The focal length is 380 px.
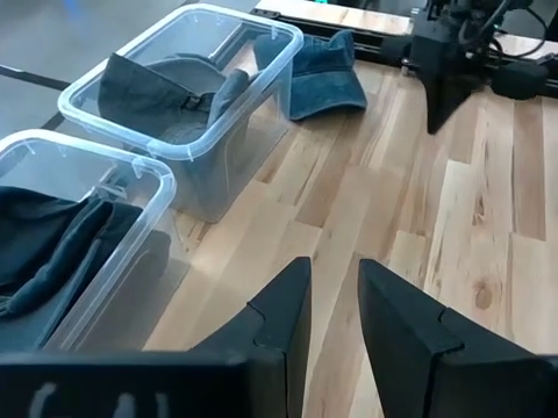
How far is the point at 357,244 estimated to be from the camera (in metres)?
0.46

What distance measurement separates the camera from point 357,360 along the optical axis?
0.37 meters

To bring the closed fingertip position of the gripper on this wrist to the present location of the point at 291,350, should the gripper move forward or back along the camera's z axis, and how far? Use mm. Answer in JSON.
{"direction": "back", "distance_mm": 48}

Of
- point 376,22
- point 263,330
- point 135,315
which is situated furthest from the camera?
point 376,22

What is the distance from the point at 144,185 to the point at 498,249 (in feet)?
1.33

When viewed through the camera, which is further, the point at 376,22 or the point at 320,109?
the point at 376,22

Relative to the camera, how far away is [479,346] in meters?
0.06

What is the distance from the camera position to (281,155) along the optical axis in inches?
21.84

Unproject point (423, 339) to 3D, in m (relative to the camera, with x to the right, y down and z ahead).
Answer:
(0.024, 0.022, 0.062)

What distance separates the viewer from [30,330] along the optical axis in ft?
0.90

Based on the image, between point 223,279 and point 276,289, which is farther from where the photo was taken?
point 223,279

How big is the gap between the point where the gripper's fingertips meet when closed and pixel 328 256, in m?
0.34

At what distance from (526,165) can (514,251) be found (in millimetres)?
157

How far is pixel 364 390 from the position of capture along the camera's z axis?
1.166 feet

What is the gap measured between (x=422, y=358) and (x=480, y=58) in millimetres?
440

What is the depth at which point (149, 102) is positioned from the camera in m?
0.47

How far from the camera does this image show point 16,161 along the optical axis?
1.247ft

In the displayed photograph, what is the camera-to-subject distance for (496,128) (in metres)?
0.56

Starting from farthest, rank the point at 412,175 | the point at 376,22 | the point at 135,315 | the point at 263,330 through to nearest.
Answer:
the point at 376,22 > the point at 412,175 > the point at 135,315 > the point at 263,330

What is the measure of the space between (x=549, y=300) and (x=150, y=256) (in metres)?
0.42

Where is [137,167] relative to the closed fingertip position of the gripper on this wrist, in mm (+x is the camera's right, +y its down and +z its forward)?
(-145, -57, 242)

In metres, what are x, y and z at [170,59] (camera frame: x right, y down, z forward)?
(-0.145, -0.201, 0.518)

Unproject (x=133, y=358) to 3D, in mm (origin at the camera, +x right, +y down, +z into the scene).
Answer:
(-14, 14, 36)

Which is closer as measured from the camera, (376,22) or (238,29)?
(238,29)

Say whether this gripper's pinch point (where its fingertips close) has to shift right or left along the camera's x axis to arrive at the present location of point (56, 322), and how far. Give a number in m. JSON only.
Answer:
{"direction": "left", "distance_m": 0.165}

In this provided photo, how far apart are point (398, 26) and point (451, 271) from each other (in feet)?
1.77

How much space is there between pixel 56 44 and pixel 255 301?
111.91 inches
